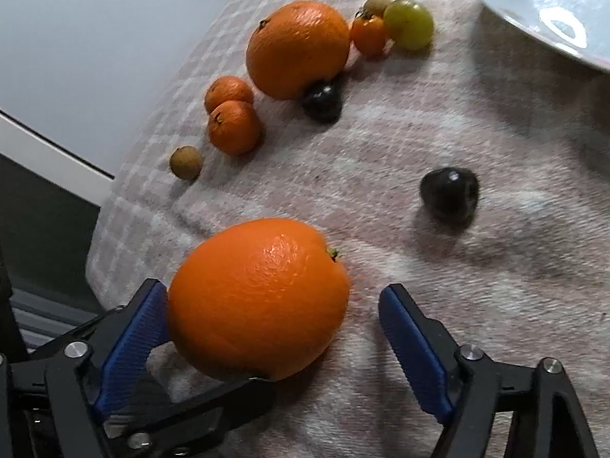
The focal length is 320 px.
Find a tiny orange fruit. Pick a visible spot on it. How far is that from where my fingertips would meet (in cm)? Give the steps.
Where the fingertips would meet: pixel (272, 289), depth ≈ 12.9 cm
Tiny orange fruit: pixel (235, 127), depth ≈ 20.8 cm
Ahead = object depth − fingertip depth = 20.8 − 12.9 = 7.9 cm
Right of the fingertips ≈ -2.4 cm
Down from the fingertips ≈ -8.5 cm
Straight-line distance = √(ahead² + right² + down²) = √(7.9² + (-2.4)² + (-8.5)²) = 11.8 cm
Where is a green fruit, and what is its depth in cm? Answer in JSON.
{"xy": [410, 25], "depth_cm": 15.5}
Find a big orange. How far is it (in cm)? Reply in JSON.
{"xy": [258, 300], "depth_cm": 10.4}
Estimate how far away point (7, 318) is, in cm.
10.4
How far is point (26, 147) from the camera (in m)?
0.276
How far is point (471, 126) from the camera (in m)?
0.136
